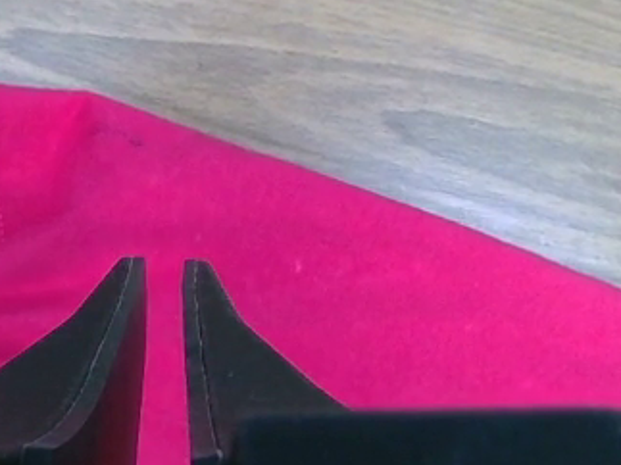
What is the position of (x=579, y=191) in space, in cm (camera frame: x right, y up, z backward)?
(8.6, 1.4, -26.0)

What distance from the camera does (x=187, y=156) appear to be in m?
0.222

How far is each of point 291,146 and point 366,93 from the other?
0.029m

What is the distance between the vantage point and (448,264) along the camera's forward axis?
0.244 metres

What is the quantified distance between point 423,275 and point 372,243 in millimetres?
20

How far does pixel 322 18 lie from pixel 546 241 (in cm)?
10.3

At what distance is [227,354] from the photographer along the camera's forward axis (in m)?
0.096

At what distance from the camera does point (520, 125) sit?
25.2 cm

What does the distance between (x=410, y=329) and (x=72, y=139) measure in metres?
0.120

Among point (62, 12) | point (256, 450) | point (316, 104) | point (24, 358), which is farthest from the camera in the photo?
point (316, 104)

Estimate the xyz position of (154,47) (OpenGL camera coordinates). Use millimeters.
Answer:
(-47, 56, -220)

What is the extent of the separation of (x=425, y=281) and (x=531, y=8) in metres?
0.094

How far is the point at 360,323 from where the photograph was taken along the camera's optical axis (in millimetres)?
241

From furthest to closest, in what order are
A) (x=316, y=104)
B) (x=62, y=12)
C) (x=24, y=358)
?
1. (x=316, y=104)
2. (x=62, y=12)
3. (x=24, y=358)

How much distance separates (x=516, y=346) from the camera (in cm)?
25.4

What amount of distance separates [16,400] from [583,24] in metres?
0.230

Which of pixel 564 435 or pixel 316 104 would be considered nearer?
pixel 564 435

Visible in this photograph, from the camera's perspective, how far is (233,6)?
22.5 centimetres

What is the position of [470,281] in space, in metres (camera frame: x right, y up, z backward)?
(0.049, -0.015, -0.247)

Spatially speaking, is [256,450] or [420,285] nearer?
[256,450]

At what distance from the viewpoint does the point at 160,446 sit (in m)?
0.230

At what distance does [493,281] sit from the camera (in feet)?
0.816

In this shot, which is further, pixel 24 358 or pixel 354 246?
pixel 354 246
